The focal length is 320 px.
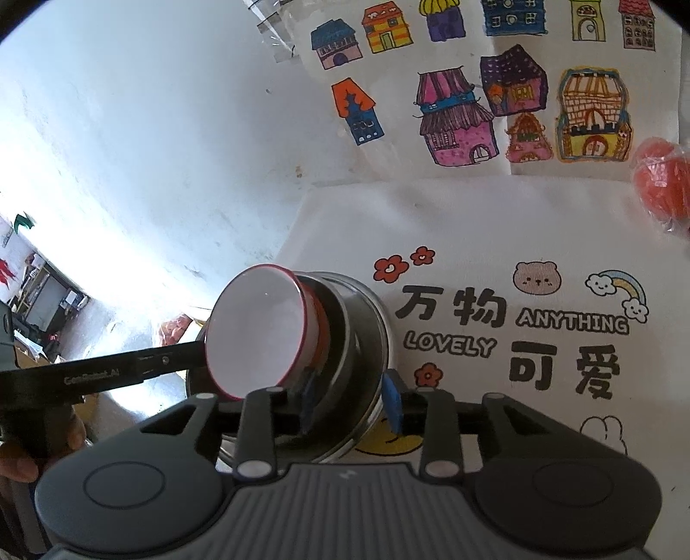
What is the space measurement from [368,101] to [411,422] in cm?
30.3

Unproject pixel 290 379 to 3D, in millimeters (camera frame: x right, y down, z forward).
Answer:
(-31, 42, 164)

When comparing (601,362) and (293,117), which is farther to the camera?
(293,117)

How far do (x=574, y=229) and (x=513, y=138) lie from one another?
10.5 centimetres

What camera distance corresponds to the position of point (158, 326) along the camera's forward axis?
132.2cm

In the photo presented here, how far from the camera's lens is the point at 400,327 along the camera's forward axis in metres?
0.24

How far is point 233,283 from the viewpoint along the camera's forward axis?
0.695 feet

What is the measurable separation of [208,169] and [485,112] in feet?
1.35

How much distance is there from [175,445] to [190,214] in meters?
0.63

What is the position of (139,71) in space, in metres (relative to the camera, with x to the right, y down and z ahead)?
(-0.303, -0.330, 0.296)

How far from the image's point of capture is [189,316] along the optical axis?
125.2cm

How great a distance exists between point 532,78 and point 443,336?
237 mm

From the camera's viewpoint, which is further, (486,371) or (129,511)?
(486,371)

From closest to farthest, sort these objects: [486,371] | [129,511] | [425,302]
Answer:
[129,511]
[486,371]
[425,302]

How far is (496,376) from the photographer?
0.19m

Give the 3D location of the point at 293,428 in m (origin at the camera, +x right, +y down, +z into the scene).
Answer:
(-0.017, 0.039, 0.091)

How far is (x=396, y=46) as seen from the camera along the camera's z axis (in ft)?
0.71

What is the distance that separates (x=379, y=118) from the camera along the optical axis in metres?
0.29

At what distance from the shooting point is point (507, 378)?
0.18 m

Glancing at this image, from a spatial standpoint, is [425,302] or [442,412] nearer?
[442,412]

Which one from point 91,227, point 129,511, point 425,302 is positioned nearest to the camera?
point 129,511

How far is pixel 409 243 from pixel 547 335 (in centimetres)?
14.8

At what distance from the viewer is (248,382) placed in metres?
0.17
